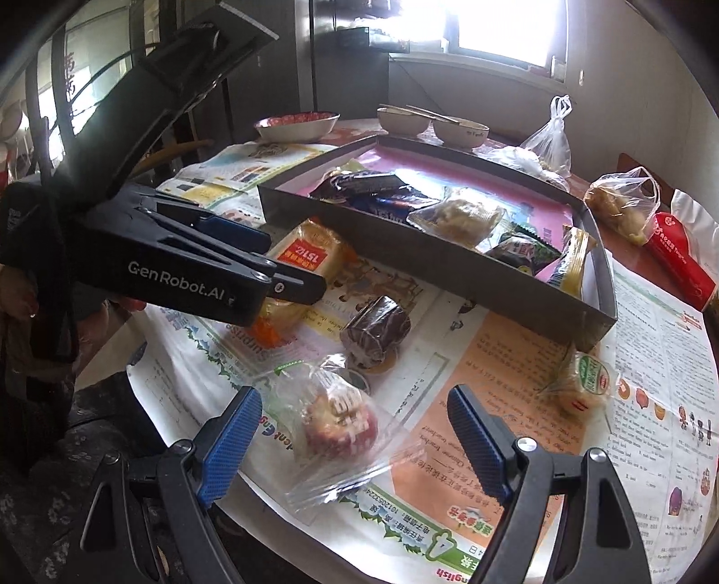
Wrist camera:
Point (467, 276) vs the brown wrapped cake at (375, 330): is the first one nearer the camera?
No.
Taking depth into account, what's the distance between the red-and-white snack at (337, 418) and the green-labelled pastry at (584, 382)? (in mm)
My estimate is 133 millimetres.
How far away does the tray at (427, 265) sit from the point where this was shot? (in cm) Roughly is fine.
It's 18 centimetres away.
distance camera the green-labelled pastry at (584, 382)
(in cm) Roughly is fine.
It's roughly 11 centimetres from the lens.
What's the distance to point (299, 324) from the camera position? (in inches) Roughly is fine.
The depth is 7 inches.
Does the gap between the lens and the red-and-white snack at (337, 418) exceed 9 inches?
No.
